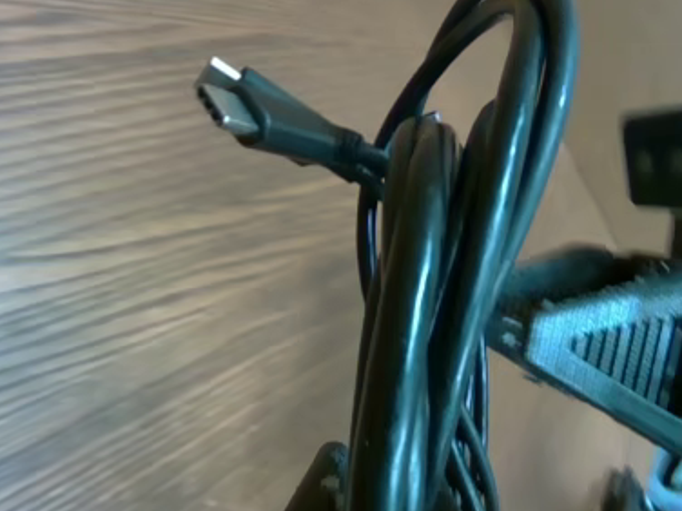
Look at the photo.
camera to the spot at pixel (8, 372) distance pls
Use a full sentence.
The distance between the lens and the spot at pixel (8, 372) is 23.1 centimeters.
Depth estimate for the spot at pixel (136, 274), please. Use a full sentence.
Measured from the camera, the spot at pixel (136, 274) is 28.7 centimeters away.
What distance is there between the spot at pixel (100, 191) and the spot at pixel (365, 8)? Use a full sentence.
Between the spot at pixel (100, 191) and the spot at pixel (365, 8), the distance is 38.4 centimeters.
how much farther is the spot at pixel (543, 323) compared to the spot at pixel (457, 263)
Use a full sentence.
Behind the spot at pixel (457, 263), at a greater camera distance, sits the spot at pixel (543, 323), by 9.2 centimeters.
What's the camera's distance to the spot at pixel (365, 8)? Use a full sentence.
The spot at pixel (365, 8) sits 58.0 centimeters from the camera.
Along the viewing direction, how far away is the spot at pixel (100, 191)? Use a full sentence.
From where the picture was taken, the spot at pixel (100, 191) is about 29.1 centimeters away.
